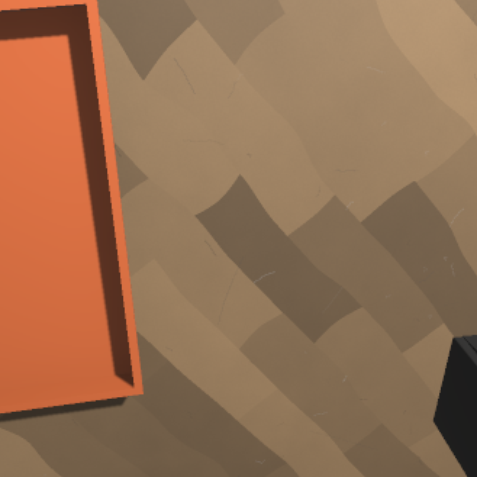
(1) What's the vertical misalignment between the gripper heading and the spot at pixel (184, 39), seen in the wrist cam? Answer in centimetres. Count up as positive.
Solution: +4.3
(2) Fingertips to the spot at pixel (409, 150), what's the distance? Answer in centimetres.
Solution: 17.3
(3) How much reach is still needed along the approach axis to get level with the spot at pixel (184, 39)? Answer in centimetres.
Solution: 13.6
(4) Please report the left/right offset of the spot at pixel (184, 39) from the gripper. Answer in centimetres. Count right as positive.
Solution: +0.6
